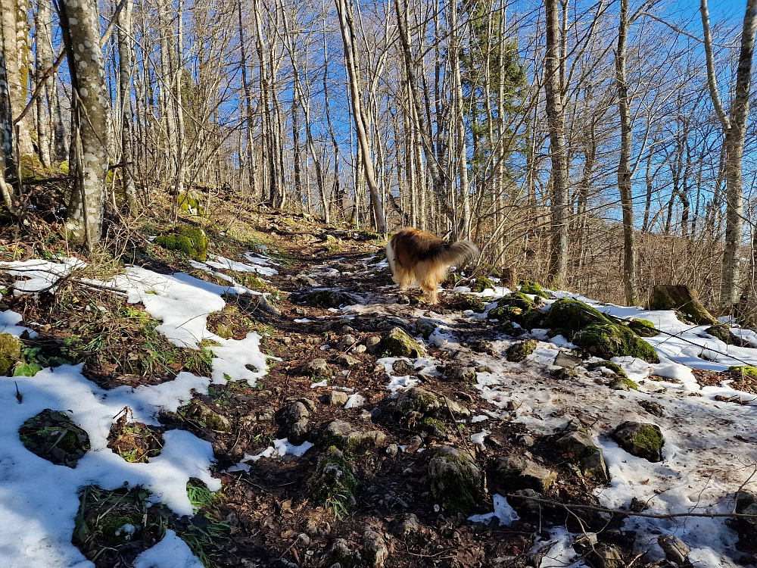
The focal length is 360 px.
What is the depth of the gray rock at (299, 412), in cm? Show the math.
Edge pixels: (285, 413), (310, 413)
True span ≈ 20.8 cm
Span in the image = 310 − 285 = 25 px
Distance from the camera = focal length × true span ÷ span in the image = 360 × 20.8 ÷ 25 = 299.5 cm
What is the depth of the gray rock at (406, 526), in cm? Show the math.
Edge pixels: (393, 528), (420, 528)
True span ≈ 15.8 cm
Span in the image = 420 − 393 = 27 px
Distance from the camera = focal length × true span ÷ span in the image = 360 × 15.8 ÷ 27 = 210.7 cm
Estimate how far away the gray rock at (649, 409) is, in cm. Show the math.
Edge pixels: (638, 402), (663, 414)
True span ≈ 23.3 cm
Span in the image = √((663 − 638)² + (414 − 402)²) = 28 px
Distance from the camera = focal length × true span ÷ span in the image = 360 × 23.3 ÷ 28 = 299.6 cm
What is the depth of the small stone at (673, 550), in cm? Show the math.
Edge pixels: (657, 540), (687, 557)
True span ≈ 18.4 cm
Span in the image = √((687 − 657)² + (557 − 540)²) = 34 px
Distance from the camera = focal length × true span ÷ span in the image = 360 × 18.4 ÷ 34 = 194.8 cm
